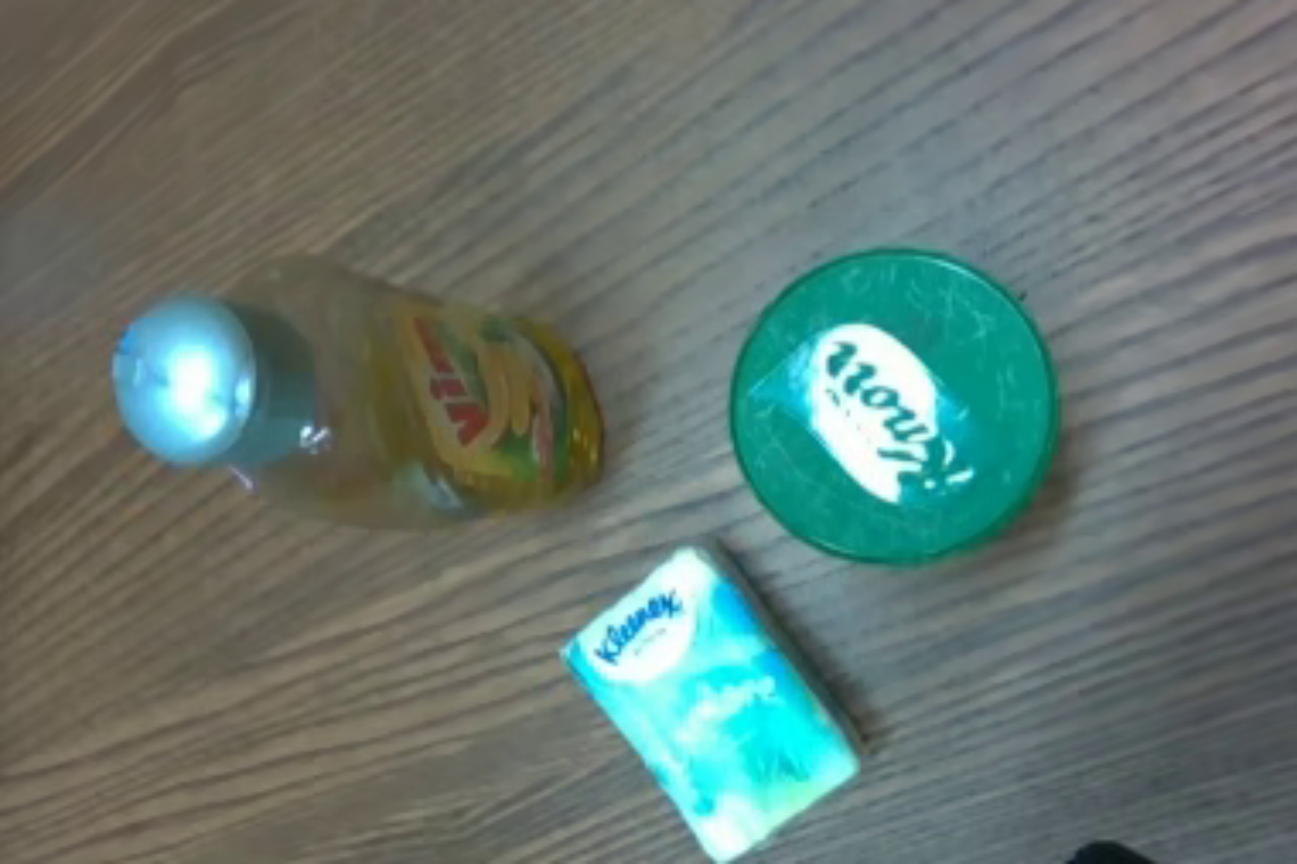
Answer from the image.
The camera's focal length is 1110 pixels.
Q1. When the shiny silver cap at (x=216, y=404) and the lid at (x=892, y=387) are slid together sideways, which edge of the lid makes contact, left or right?
A1. left

Q2. Looking from the camera, should the label 'the lid is on the right of the packet at (x=694, y=677)' be rejected?
A2. no

Q3. Is the x-value of the packet at (x=694, y=677) larger than that of the shiny silver cap at (x=216, y=404) in the image?
A3. yes

Q4. Suppose another picture is butted against this photo's left edge. Is the bottle at (x=390, y=408) nearer that shared border than the opposite edge?
A4. yes

Q5. To get the shiny silver cap at (x=216, y=404) sharp after focusing on the packet at (x=694, y=677), would the focus have to move closer in?
A5. yes

